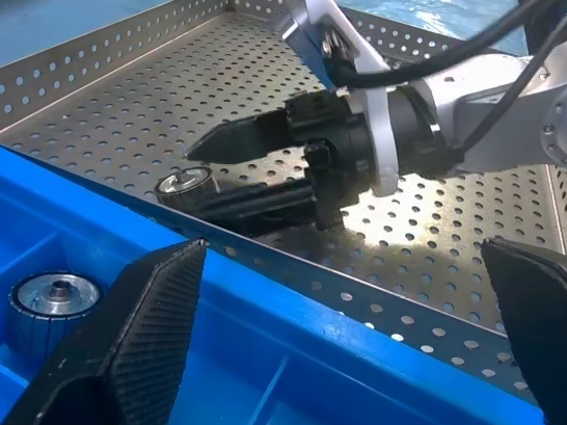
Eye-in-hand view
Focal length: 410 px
From the camera, how far is the spot at (563, 233)?
=> around 28.5 centimeters
From the camera, how far is the spot at (146, 145)?
=> around 30.7 centimeters
From the camera, how far is the spot at (114, 414)?
=> around 6.2 centimeters
From the camera, how far is the spot at (254, 335)?
=> around 14.9 centimeters
From the camera, how far is the spot at (77, 312)?
=> around 16.2 centimeters
From the camera, how far is the spot at (268, 364)?
=> around 15.5 centimeters
What depth would a depth sensor at the camera report for the spot at (21, 348)?
=> around 15.9 centimeters
